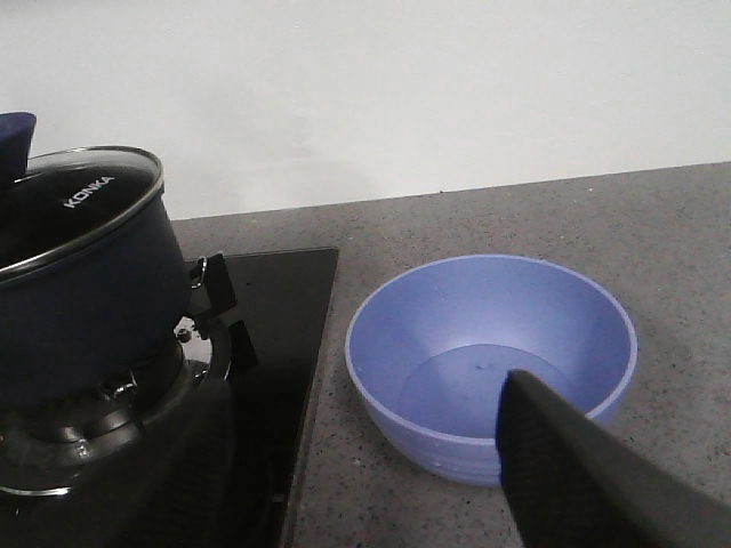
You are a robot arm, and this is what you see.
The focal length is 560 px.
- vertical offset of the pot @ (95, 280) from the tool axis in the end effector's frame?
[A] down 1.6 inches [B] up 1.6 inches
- A
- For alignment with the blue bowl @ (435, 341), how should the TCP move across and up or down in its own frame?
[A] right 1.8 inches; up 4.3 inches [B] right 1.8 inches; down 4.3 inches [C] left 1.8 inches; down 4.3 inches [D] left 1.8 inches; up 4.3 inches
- B
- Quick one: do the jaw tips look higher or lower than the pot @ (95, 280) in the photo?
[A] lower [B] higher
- A
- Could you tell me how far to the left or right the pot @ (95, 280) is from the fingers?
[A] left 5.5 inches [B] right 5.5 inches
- A
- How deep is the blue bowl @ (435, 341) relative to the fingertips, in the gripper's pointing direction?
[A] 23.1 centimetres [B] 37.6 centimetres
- A
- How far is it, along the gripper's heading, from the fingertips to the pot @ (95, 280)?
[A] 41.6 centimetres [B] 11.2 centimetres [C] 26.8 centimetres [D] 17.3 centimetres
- D
